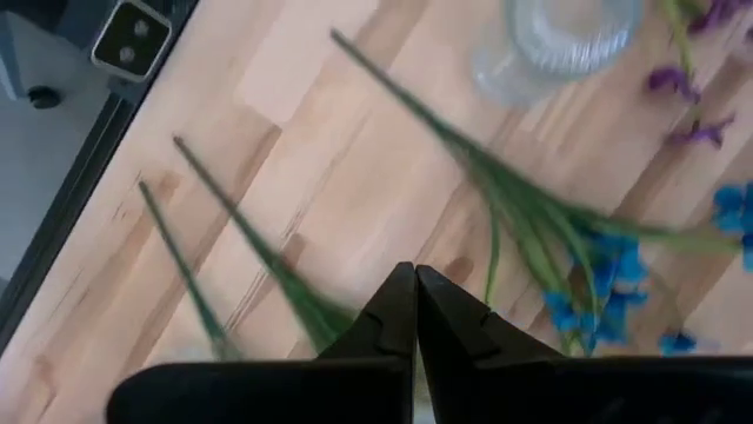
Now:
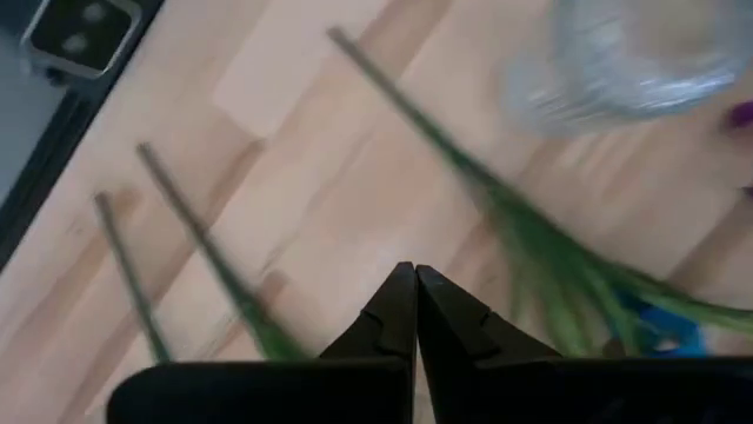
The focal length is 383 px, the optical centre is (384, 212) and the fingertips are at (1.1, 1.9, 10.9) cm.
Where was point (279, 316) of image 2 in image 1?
[303, 271]
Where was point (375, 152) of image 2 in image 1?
[374, 130]
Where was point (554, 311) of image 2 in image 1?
[527, 246]
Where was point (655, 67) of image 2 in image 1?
[573, 44]
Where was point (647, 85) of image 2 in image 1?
[569, 56]
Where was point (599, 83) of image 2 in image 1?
[540, 59]
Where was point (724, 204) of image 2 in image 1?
[651, 149]
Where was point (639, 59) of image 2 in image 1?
[561, 37]
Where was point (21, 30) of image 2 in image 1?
[91, 44]
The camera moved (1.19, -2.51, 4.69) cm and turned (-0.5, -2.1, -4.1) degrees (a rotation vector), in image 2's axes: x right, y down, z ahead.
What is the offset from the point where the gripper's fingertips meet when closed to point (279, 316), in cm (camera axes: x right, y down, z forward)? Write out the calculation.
In image 1: (303, 271)
Lens distortion: small
Without the rotation = (303, 271) rotated by (0.5, 2.1, 4.1) degrees = (314, 262)
Parallax in y = 262 − 316 = -54 px
Pixels from centre = 262 − 212 = 50 px
Depth = (focal length × move down − pixels from centre × move ahead) / parallax = (383 × (-2.51) − 50 × 4.69) / (-54) = (-961.33 − 234.5) / (-54) = -1195.83 / (-54) = 22.1 cm
Right of the camera = (x − centre x) × depth / focal length = (279 − 384) × 22.1 / 383 = -6.1 cm
Down from the camera = (y − centre y) × depth / focal length = (316 − 212) × 22.1 / 383 = 6.0 cm
Offset = (right, down, depth) − fingertips = (-6.1, 6.0, 22.1) − (1.1, 1.9, 10.9) = (-7.2, 4.1, 11.2) cm
Would closing now pinch that exact spot? no
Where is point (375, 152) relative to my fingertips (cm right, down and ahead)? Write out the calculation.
In image 1: (374, 130)
Lens distortion: small
Without the rotation = (374, 130) rotated by (0.5, 2.1, 4.1) degrees = (394, 126)
Parallax in y = 126 − 152 = -26 px
Pixels from centre = 126 − 212 = -86 px
Depth = (focal length × move down − pixels from centre × move ahead) / parallax = (383 × (-2.51) − (-86) × 4.69) / (-26) = (-961.33 − (-403.34)) / (-26) = -557.99 / (-26) = 21.5 cm
Right of the camera = (x − centre x) × depth / focal length = (375 − 384) × 21.5 / 383 = -0.5 cm
Down from the camera = (y − centre y) × depth / focal length = (152 − 212) × 21.5 / 383 = -3.4 cm
Offset = (right, down, depth) − fingertips = (-0.5, -3.4, 21.5) − (1.1, 1.9, 10.9) = (-1.6, -5.3, 10.6) cm
Would closing now pinch that exact spot? no
